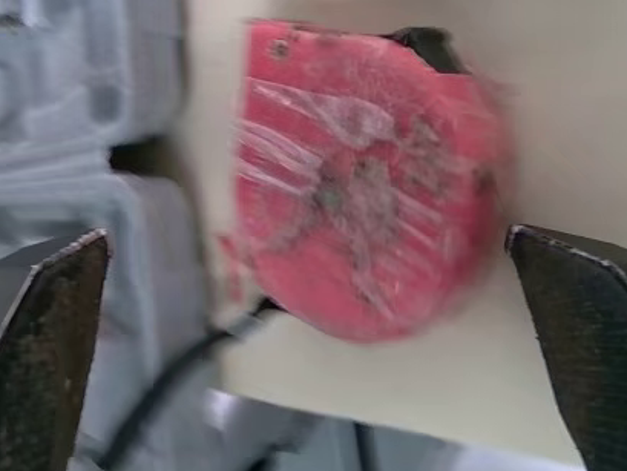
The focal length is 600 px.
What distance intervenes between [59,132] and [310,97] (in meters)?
0.101

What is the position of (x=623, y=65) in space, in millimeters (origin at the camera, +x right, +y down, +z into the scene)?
(42, -23, 85)

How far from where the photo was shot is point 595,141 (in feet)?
0.292

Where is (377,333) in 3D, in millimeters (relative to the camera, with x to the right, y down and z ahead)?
(11, 17, 105)

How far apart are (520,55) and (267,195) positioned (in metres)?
0.053

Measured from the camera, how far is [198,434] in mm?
160

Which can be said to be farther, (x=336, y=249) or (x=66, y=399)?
(x=336, y=249)

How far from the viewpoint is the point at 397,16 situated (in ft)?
0.355

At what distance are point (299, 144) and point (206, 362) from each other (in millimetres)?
72

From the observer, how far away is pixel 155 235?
0.492ft

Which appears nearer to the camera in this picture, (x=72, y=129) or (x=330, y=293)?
(x=330, y=293)

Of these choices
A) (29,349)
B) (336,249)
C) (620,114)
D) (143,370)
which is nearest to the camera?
(29,349)

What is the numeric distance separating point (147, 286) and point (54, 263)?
0.258 feet

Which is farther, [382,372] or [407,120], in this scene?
[382,372]

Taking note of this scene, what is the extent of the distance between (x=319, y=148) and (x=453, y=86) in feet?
0.088

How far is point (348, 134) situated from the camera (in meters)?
0.105

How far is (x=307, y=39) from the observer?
0.353 feet

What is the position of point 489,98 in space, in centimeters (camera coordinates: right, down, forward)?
(2.8, -2.2, 9.8)

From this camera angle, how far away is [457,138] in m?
0.092

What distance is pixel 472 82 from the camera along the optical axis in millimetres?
98

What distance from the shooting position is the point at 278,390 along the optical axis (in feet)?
0.478

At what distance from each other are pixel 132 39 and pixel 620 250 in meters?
0.116

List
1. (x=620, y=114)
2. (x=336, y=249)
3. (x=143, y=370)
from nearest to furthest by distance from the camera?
(x=620, y=114) < (x=336, y=249) < (x=143, y=370)
